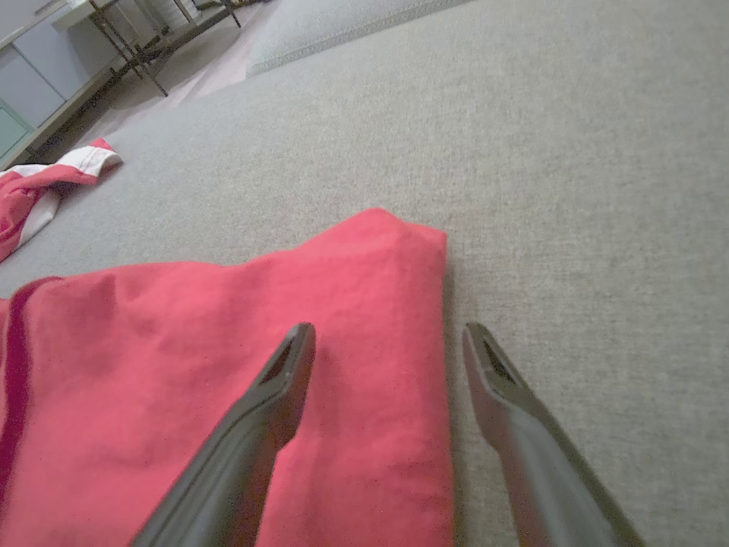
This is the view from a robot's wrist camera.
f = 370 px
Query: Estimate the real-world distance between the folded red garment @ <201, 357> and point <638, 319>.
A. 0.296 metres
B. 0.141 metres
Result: B
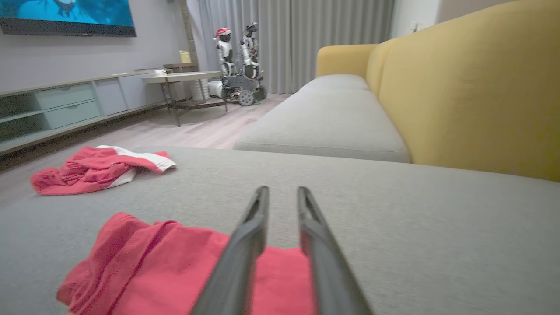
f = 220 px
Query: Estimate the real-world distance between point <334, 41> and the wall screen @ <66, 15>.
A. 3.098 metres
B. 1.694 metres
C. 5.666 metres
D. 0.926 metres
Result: A
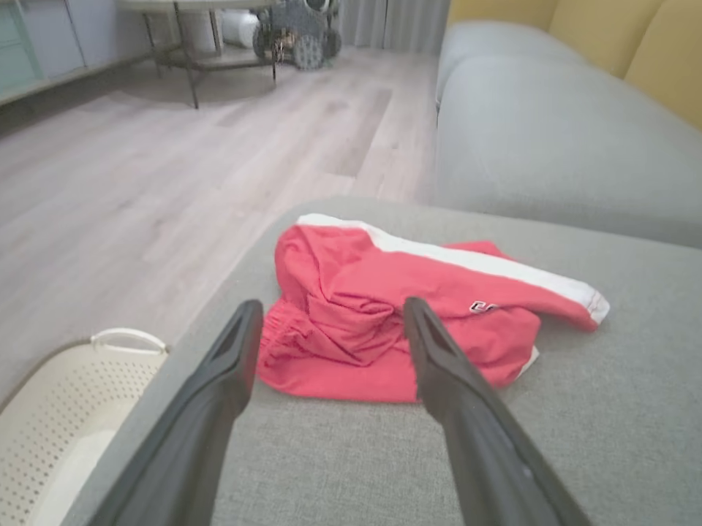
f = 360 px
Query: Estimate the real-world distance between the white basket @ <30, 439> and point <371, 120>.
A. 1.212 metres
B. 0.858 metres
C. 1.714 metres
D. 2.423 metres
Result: C
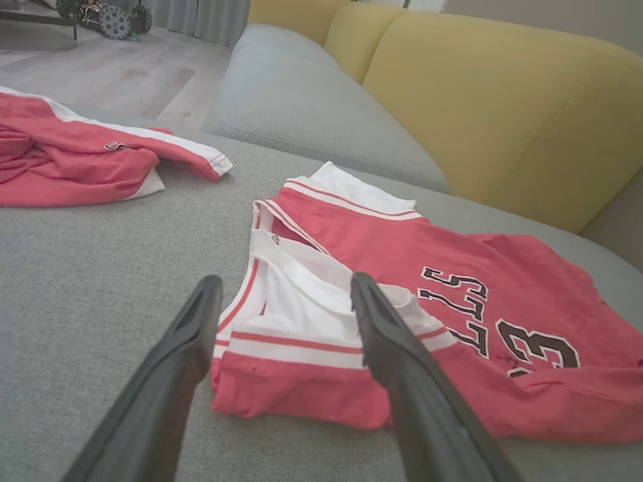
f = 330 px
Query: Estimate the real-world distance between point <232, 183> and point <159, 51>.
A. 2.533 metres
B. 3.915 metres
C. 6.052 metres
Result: A
